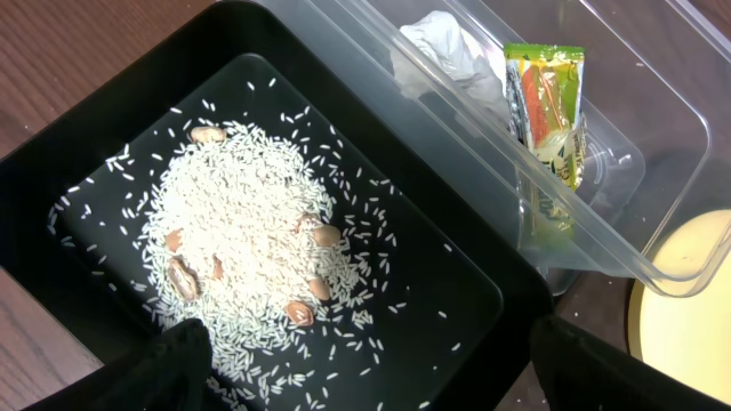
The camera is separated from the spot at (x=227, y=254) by 22.3 centimetres.
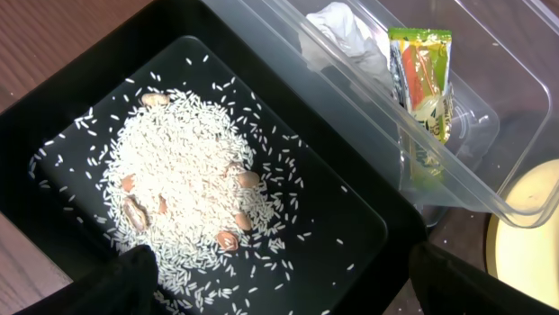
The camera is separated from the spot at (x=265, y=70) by 21.8 centimetres.
